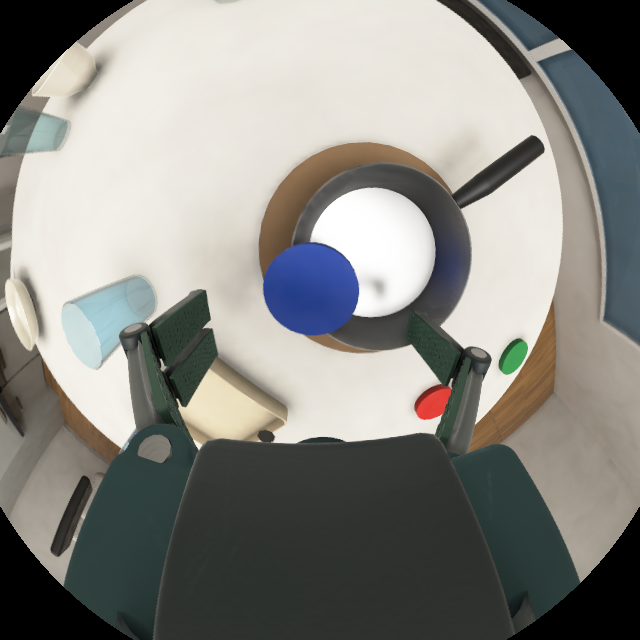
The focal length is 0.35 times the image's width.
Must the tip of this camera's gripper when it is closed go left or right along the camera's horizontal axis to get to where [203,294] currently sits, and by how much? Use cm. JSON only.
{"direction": "left", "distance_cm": 8.1}

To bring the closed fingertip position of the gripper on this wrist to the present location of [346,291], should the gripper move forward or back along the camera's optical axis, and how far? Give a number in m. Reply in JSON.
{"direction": "back", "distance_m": 0.020}

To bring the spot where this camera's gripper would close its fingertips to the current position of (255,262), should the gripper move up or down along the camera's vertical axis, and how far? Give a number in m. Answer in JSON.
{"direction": "up", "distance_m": 0.062}

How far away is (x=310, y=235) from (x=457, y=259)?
14.1 centimetres

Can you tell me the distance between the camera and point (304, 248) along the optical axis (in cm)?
14.4

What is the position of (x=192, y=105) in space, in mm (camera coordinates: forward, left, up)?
(132, 138, 233)

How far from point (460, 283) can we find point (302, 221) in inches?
5.97

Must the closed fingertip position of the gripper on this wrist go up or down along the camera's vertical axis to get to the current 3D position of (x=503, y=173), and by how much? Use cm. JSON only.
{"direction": "up", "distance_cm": 12.7}

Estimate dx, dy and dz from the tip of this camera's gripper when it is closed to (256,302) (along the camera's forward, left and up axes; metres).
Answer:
(0.058, 0.061, 0.022)

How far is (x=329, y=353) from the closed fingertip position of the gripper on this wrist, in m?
0.098

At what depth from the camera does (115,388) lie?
0.934ft

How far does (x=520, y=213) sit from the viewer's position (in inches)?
7.60

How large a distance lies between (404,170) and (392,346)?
0.152 m

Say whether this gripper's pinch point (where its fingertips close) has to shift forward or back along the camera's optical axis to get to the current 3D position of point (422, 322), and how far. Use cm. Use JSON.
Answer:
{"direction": "back", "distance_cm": 2.2}

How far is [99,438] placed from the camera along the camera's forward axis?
166.5 centimetres

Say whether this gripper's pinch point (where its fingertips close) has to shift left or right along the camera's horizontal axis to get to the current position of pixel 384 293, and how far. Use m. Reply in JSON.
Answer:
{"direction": "right", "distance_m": 0.074}

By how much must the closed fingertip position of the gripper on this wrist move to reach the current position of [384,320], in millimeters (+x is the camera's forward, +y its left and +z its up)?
(51, -75, 3)

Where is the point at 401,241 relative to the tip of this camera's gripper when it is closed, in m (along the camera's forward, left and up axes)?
(0.025, -0.088, 0.080)

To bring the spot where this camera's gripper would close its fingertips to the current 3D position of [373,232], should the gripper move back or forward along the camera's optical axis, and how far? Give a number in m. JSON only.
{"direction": "forward", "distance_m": 0.020}

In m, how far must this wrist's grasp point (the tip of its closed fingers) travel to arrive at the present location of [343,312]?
0.029
